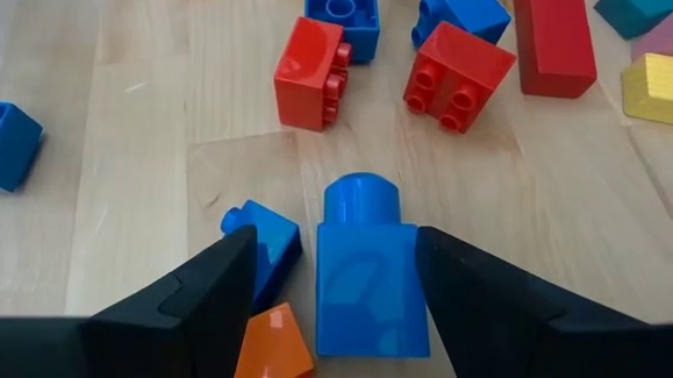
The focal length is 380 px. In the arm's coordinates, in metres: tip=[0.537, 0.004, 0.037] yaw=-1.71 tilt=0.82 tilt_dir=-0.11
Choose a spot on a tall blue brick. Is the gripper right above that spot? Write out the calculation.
Tall blue brick: at (369, 265)
Going straight down, the gripper lands at: (338, 252)
Error right in the image ~ 0.009 m
Error up in the image ~ -0.005 m
Image right, in the arm's axes = (cos(yaw), sin(yaw)) = (cos(-1.71), sin(-1.71)) = (-0.139, -0.990)
Image up, in the arm's axes = (-sin(yaw), cos(yaw)) = (0.990, -0.139)
Move = error right * image right + error up * image up = 0.009 * (-0.139, -0.990) + (-0.005) * (0.990, -0.139) = (-0.006, -0.008) m
Goal = tip + move = (0.537, 0.004) + (-0.006, -0.008) = (0.531, -0.004) m
Distance to move = sqrt((-0.006)**2 + (-0.008)**2) = 0.010 m
Lined up (within 0.02 m)? 0.010 < 0.02, so yes
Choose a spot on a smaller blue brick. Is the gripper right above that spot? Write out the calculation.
Smaller blue brick: at (266, 243)
Going straight down, the gripper lands at: (338, 252)
Error right in the image ~ -0.021 m
Error up in the image ~ 0.002 m
Image right, in the arm's axes = (cos(yaw), sin(yaw)) = (cos(-1.71), sin(-1.71)) = (-0.139, -0.990)
Image up, in the arm's axes = (-sin(yaw), cos(yaw)) = (0.990, -0.139)
Move = error right * image right + error up * image up = -0.021 * (-0.139, -0.990) + 0.002 * (0.990, -0.139) = (0.005, 0.021) m
Goal = tip + move = (0.537, 0.004) + (0.005, 0.021) = (0.542, 0.025) m
Distance to move = sqrt(0.005**2 + 0.021**2) = 0.022 m
Lined up (within 0.02 m)? 0.022 >= 0.02, so no
